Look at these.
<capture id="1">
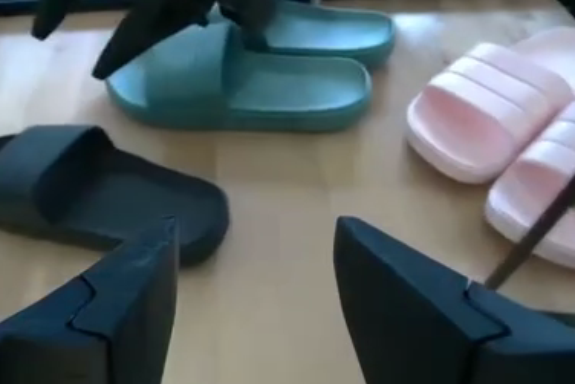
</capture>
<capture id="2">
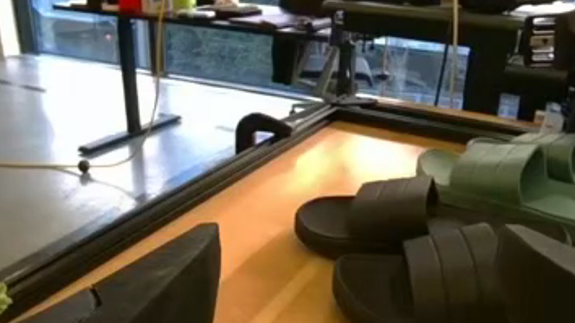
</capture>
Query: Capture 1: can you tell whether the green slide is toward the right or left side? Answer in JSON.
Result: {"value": "left"}
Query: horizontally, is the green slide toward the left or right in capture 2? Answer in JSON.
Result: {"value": "right"}
